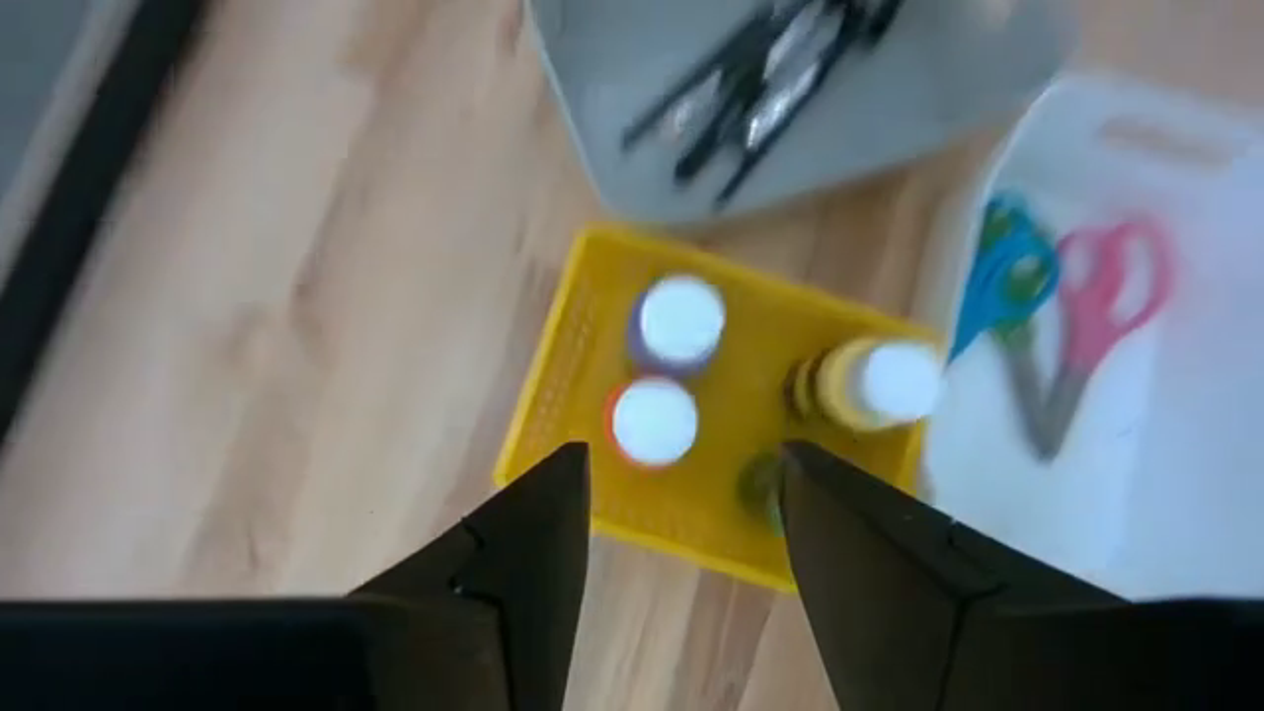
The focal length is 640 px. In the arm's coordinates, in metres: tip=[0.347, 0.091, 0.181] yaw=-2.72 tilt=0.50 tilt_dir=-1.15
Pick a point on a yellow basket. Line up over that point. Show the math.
Yellow basket: at (668, 510)
Where the gripper would land: (669, 466)
Offset right in the image ~ 0.004 m
Offset up in the image ~ -0.021 m
Image right, in the arm's axes = (cos(yaw), sin(yaw)) = (cos(-2.72), sin(-2.72)) = (-0.912, -0.409)
Image up, in the arm's axes = (-sin(yaw), cos(yaw)) = (0.409, -0.912)
Move = offset right * image right + offset up * image up = 0.004 * (-0.912, -0.409) + (-0.021) * (0.409, -0.912) = (-0.012, 0.018) m
New position = tip + move = (0.347, 0.091) + (-0.012, 0.018) = (0.335, 0.109) m
Distance to move = sqrt((-0.012)**2 + 0.018**2) = 0.022 m
Lined up to begin with (within 0.02 m)? 0.022 >= 0.02, so no
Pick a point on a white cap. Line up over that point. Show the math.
White cap: at (656, 411)
Where the gripper would land: (669, 466)
Offset right in the image ~ -0.004 m
Offset up in the image ~ 0.017 m
Image right, in the arm's axes = (cos(yaw), sin(yaw)) = (cos(-2.72), sin(-2.72)) = (-0.912, -0.409)
Image up, in the arm's axes = (-sin(yaw), cos(yaw)) = (0.409, -0.912)
Move = offset right * image right + offset up * image up = -0.004 * (-0.912, -0.409) + 0.017 * (0.409, -0.912) = (0.011, -0.014) m
New position = tip + move = (0.347, 0.091) + (0.011, -0.014) = (0.358, 0.077) m
Distance to move = sqrt(0.011**2 + (-0.014)**2) = 0.018 m
Lined up to begin with (within 0.02 m)? 0.018 < 0.02, so yes
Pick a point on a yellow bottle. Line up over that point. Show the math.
Yellow bottle: at (871, 382)
Where the gripper would land: (669, 466)
Offset right in the image ~ 0.066 m
Offset up in the image ~ 0.026 m
Image right, in the arm's axes = (cos(yaw), sin(yaw)) = (cos(-2.72), sin(-2.72)) = (-0.912, -0.409)
Image up, in the arm's axes = (-sin(yaw), cos(yaw)) = (0.409, -0.912)
Move = offset right * image right + offset up * image up = 0.066 * (-0.912, -0.409) + 0.026 * (0.409, -0.912) = (-0.050, -0.051) m
New position = tip + move = (0.347, 0.091) + (-0.050, -0.051) = (0.297, 0.040) m
Distance to move = sqrt((-0.050)**2 + (-0.051)**2) = 0.071 m
Lined up to begin with (within 0.02 m)? 0.071 >= 0.02, so no
